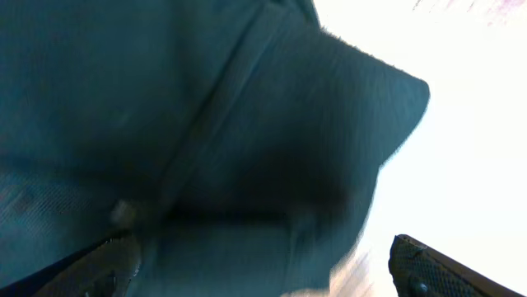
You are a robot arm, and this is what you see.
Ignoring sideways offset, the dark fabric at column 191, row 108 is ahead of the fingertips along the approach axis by 2 inches.
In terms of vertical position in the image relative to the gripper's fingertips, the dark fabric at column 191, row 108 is further up.
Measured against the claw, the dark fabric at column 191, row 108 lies left.
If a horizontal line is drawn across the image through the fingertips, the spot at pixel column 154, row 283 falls below it.
